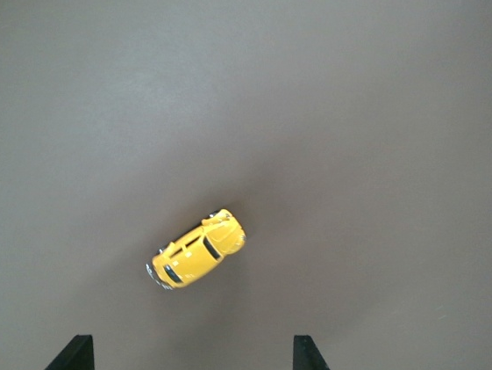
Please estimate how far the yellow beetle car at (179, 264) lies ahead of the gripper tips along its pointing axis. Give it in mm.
around 197 millimetres
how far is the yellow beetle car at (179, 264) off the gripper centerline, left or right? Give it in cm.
2.9 centimetres to the left
